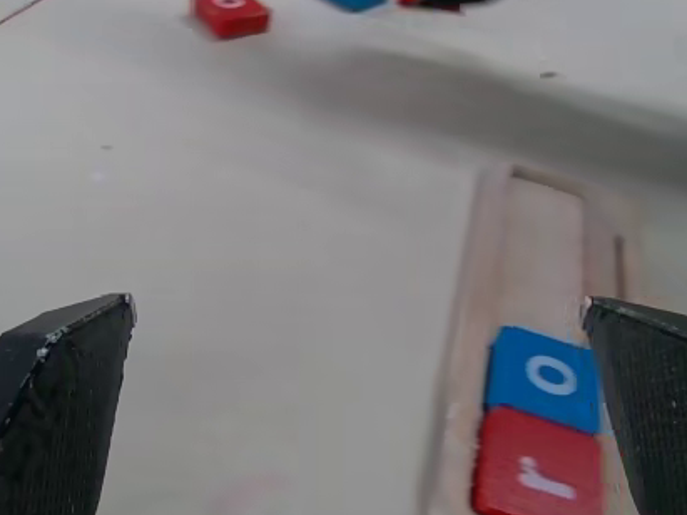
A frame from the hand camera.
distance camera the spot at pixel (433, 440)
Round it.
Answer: The depth is 0.18m.
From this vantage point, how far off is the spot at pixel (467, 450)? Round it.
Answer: 0.17m, roughly.
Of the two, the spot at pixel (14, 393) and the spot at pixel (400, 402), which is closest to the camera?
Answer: The spot at pixel (14, 393) is closer.
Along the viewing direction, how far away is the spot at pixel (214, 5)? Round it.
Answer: 0.32m from the camera.
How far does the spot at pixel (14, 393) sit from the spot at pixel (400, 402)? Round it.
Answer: Close to 0.13m.
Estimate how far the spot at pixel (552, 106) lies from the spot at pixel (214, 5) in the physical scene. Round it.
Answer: My estimate is 0.17m.
